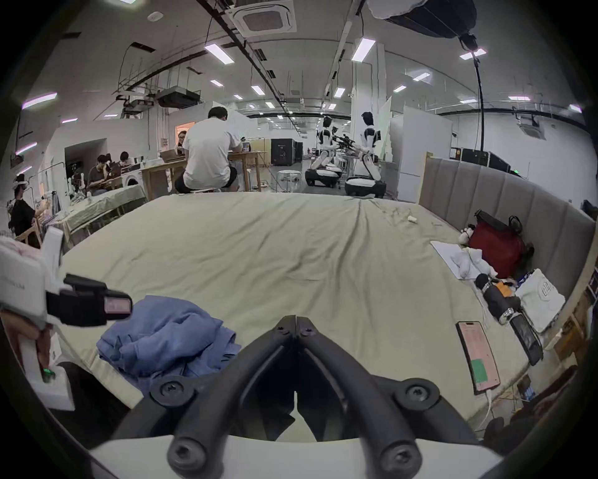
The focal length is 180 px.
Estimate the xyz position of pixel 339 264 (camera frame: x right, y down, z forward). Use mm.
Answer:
(101, 61, 435)

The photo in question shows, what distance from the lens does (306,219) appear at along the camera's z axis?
70.0cm

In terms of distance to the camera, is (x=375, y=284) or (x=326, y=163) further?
(x=326, y=163)

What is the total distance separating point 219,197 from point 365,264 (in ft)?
3.07

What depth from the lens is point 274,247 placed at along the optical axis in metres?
0.50

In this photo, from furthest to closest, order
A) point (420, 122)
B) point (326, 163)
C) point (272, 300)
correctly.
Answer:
point (326, 163)
point (420, 122)
point (272, 300)

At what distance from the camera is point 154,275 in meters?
0.35

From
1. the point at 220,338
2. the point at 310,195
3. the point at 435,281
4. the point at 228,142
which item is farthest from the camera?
the point at 228,142

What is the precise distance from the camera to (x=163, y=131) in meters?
5.05

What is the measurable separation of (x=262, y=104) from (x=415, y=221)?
8947 millimetres

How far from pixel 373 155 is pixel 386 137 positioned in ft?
2.66

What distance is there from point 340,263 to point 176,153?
9.007 ft

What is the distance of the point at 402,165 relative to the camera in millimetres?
2547

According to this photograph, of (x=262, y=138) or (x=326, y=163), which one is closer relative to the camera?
(x=326, y=163)

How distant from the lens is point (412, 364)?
0.20m

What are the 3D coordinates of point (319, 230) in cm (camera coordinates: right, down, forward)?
(6.9, -3.3, 60.9)

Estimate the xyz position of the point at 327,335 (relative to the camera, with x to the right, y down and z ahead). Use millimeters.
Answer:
(46, 156, 261)

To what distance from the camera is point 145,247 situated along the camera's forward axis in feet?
1.54

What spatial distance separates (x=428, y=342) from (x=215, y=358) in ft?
1.15

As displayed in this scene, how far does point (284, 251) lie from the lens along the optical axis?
0.48m

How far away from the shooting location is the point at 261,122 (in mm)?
7103

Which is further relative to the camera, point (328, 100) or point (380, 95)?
point (328, 100)

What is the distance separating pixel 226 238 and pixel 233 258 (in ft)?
0.41
